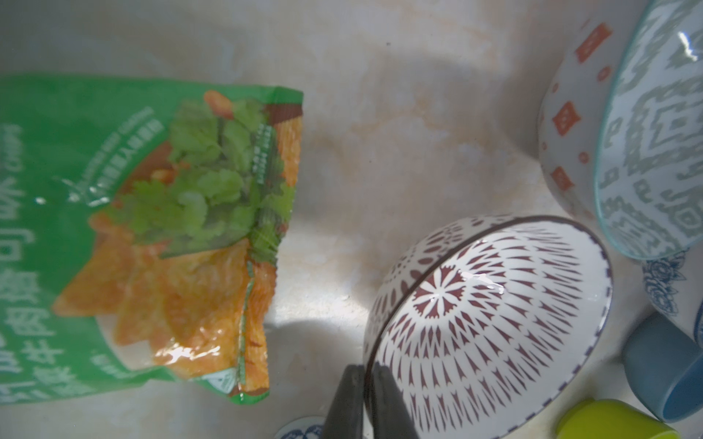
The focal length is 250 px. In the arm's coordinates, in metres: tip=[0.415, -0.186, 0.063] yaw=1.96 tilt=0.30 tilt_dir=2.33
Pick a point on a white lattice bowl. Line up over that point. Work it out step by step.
White lattice bowl: pixel (494, 323)
Spot straight below the gripper: (334, 294)
Gap right in the image ≈ 0.083 m
Gap up in the image ≈ -0.011 m
Image right, in the arm's axes = (cos(yaw), sin(yaw)) = (cos(1.96), sin(1.96)) = (-0.379, 0.925)
Image up, in the arm's axes = (-sin(yaw), cos(yaw)) = (-0.925, -0.379)
Move = gap right × image right + gap up × image up = 0.083 × (-0.379, 0.925) + (-0.011) × (-0.925, -0.379) = (-0.021, 0.081) m
Target = tip + move = (0.415, -0.186) + (-0.021, 0.081) = (0.394, -0.105) m
Distance to move = √((-0.021)² + 0.081²) = 0.084 m
Lined up before moving (within 0.02 m)? 0.084 ≥ 0.02, so no
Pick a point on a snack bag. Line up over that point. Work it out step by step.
Snack bag: pixel (133, 228)
Spot straight below the gripper: (334, 294)
Gap right in the image ≈ -0.063 m
Gap up in the image ≈ 0.057 m
Image right, in the arm's axes = (cos(yaw), sin(yaw)) = (cos(1.96), sin(1.96)) = (-0.379, 0.925)
Image up, in the arm's axes = (-sin(yaw), cos(yaw)) = (-0.925, -0.379)
Move = gap right × image right + gap up × image up = -0.063 × (-0.379, 0.925) + 0.057 × (-0.925, -0.379) = (-0.029, -0.080) m
Target = tip + move = (0.415, -0.186) + (-0.029, -0.080) = (0.386, -0.266) m
Distance to move = √((-0.029)² + (-0.080)²) = 0.085 m
Lined up before moving (within 0.02 m)? 0.085 ≥ 0.02, so no
